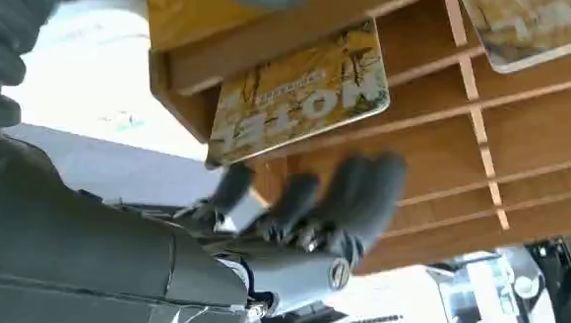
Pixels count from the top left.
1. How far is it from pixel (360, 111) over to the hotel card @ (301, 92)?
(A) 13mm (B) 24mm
B
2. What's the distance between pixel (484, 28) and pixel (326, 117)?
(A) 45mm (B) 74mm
A
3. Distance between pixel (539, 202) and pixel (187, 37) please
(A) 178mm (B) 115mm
A
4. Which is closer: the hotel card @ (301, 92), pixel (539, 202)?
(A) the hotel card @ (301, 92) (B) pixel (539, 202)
A
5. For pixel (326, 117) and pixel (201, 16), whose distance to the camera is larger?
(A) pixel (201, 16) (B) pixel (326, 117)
A
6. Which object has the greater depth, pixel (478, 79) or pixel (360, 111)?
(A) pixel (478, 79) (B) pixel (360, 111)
A
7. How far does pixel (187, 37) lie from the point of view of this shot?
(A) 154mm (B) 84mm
A
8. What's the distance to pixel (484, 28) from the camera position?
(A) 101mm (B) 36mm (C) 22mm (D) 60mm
A
